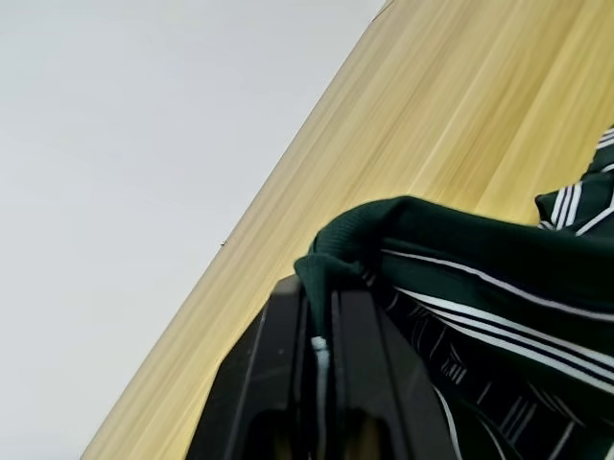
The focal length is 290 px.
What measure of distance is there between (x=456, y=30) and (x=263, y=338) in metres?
0.54

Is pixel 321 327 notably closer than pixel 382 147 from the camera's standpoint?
Yes

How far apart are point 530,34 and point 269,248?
42.8cm

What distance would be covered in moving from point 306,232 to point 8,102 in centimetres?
67.9

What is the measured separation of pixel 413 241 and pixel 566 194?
12.9 centimetres

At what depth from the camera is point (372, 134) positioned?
1.425 feet

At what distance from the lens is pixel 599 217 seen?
5.62 inches

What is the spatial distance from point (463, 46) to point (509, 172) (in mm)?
259

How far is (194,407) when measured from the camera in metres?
0.40

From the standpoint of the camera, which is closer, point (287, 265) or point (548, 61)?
point (548, 61)

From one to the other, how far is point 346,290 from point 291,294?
14 millimetres

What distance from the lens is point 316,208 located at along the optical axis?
1.485 ft

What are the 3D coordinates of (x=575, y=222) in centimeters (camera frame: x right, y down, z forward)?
(13.7, -1.3, 15.1)

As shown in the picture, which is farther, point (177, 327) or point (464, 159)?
point (177, 327)

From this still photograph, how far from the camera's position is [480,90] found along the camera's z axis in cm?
30.4

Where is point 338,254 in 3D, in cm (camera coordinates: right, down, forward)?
(0.8, 0.2, 8.6)

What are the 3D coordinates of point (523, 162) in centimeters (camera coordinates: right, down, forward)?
(16.2, -6.6, 22.3)

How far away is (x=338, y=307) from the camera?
6.8cm

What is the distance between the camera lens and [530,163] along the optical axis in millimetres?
219

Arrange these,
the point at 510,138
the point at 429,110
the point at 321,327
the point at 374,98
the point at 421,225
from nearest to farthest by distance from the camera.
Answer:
the point at 321,327 → the point at 421,225 → the point at 510,138 → the point at 429,110 → the point at 374,98

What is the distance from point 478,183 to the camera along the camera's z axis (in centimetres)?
24.5

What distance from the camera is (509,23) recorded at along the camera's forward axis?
0.33 meters

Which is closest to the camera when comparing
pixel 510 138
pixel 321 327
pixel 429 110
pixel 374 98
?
pixel 321 327
